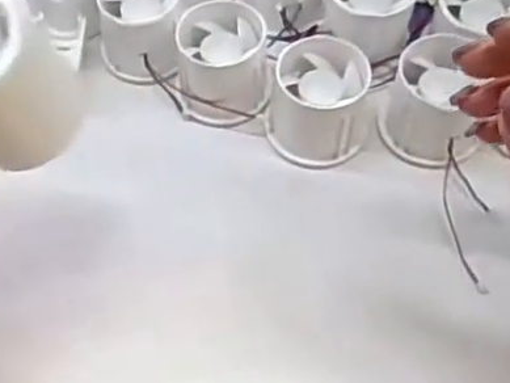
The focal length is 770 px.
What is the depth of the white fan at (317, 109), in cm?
43.1
